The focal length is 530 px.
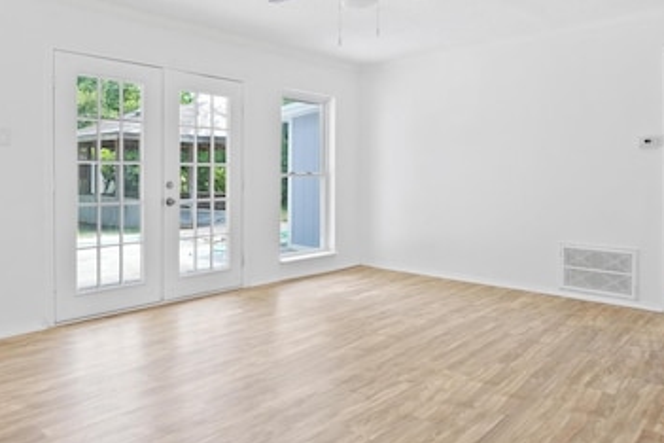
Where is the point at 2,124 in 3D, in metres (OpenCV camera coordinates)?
(-2.35, -0.69, 3.53)

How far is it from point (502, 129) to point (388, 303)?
7.27ft

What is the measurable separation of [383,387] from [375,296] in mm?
2230

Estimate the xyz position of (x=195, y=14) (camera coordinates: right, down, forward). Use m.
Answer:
(-1.18, -1.79, 4.41)

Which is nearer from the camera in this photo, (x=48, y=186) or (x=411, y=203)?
(x=48, y=186)

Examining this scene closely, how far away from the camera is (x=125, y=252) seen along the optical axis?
14.5 feet

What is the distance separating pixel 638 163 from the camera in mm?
4976

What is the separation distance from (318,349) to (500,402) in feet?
3.92

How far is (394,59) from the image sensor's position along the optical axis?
6406 millimetres

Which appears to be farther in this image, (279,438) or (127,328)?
(127,328)

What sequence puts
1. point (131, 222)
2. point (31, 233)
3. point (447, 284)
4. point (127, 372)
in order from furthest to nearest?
point (447, 284)
point (131, 222)
point (31, 233)
point (127, 372)

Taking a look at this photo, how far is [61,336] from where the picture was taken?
372 cm

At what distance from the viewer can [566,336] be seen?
4.17 m

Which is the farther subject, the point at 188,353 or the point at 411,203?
the point at 411,203

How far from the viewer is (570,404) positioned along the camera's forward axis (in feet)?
9.73

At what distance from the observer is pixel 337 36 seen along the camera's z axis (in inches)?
209

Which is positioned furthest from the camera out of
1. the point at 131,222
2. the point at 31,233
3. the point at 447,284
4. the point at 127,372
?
the point at 447,284

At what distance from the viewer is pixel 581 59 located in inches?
204

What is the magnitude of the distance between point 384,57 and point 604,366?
4.09m

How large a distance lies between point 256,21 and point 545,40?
280 cm

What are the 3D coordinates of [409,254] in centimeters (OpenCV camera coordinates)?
(88, 38, 651)

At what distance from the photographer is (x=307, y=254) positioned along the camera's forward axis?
6296 mm

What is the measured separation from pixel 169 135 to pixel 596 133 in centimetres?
388
